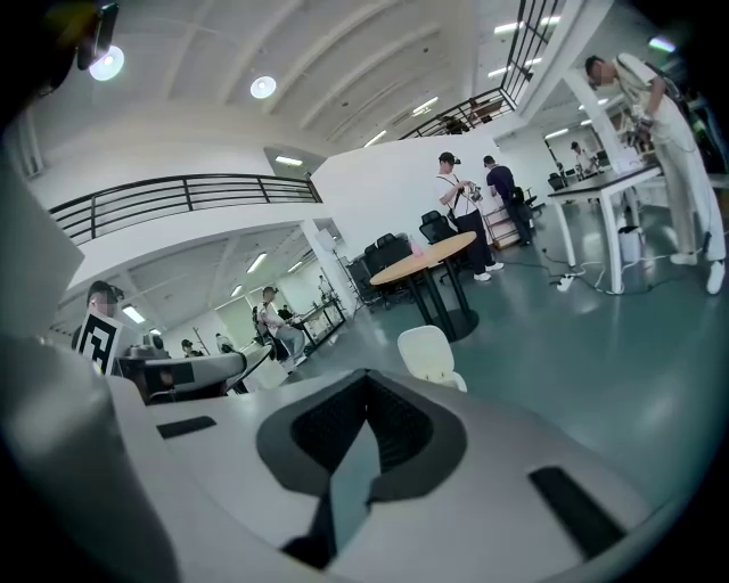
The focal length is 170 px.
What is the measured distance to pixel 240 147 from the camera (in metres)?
2.663

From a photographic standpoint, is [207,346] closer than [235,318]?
Yes

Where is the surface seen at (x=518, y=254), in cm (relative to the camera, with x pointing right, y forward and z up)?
(216.6, 193.5, 49.6)

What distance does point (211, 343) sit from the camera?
208.71 inches

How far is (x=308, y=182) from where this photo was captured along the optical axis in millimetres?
3976

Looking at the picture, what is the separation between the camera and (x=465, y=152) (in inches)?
90.10

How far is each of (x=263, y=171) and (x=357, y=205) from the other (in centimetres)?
232.7

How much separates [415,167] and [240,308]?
8.011 metres

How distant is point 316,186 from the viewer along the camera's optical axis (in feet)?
12.798

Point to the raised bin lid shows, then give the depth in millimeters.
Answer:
(431, 353), 590 millimeters

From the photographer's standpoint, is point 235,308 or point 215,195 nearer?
point 215,195

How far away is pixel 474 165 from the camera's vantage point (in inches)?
90.86

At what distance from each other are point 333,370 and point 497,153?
13.811 ft

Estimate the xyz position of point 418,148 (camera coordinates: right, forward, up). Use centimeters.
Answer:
(99.4, 261.0, 262.9)

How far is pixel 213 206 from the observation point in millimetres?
2119

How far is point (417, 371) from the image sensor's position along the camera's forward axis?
631mm

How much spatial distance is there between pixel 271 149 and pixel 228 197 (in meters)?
3.143

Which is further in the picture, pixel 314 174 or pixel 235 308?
pixel 235 308
